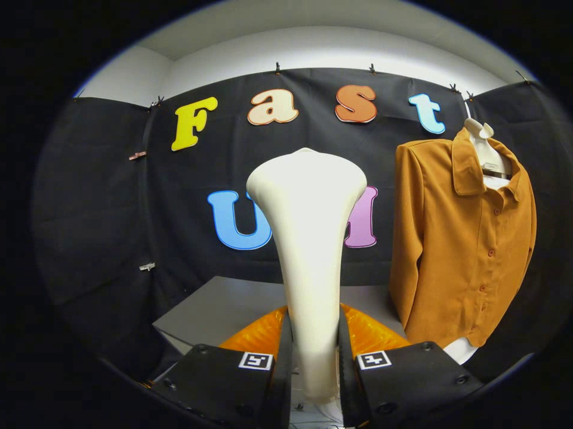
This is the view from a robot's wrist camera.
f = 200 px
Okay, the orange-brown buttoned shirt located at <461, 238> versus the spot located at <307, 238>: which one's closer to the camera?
the spot located at <307, 238>

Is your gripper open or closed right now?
My gripper is mostly closed, with its jaws around a white object.

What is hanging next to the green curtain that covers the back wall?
The curtain is black rather than green, and an orange-brown shirt hangs by it.

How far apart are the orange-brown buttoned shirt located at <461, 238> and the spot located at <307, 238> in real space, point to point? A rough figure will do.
33 cm

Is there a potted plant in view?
No, there isn't.

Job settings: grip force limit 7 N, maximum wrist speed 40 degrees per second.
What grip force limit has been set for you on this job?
The grip force limit is 7 N.

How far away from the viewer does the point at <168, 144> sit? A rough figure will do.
91 cm

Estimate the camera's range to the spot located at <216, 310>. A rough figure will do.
40 cm

